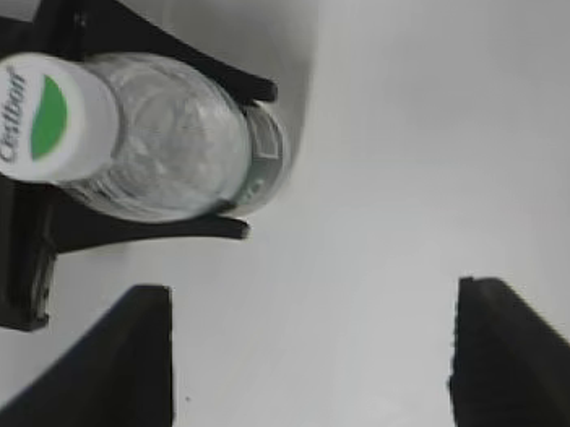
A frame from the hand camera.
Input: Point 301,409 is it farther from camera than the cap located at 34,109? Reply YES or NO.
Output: YES
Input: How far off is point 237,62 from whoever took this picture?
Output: 0.366 m
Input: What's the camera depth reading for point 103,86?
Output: 0.208 m
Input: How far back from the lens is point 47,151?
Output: 0.195 m
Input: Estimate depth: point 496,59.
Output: 0.338 m
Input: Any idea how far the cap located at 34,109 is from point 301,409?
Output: 0.220 m
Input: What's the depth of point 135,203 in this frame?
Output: 0.246 m
